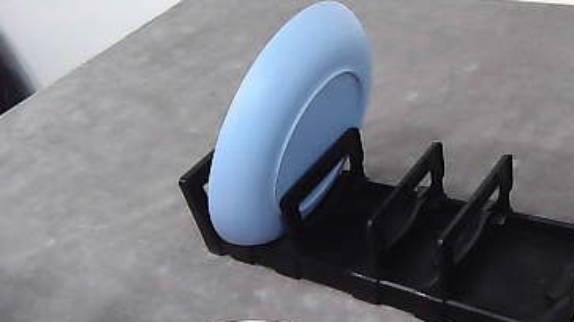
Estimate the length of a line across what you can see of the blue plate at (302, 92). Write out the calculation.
True span ≈ 18.1 cm
Edges: (214, 221), (358, 22)
Apparent span = √((358 − 214)² + (221 − 22)²) = 246 px
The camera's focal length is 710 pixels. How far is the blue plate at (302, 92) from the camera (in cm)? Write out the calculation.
Distance from the camera = focal length × true span / apparent span = 710 × 18.1 / 246 = 52.2 cm
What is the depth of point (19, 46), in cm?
169.4
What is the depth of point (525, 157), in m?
0.632
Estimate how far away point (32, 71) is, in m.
1.736
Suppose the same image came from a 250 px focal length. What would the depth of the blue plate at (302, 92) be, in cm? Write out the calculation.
Distance from the camera = focal length × true span / apparent span = 250 × 18.1 / 246 = 18.4 cm
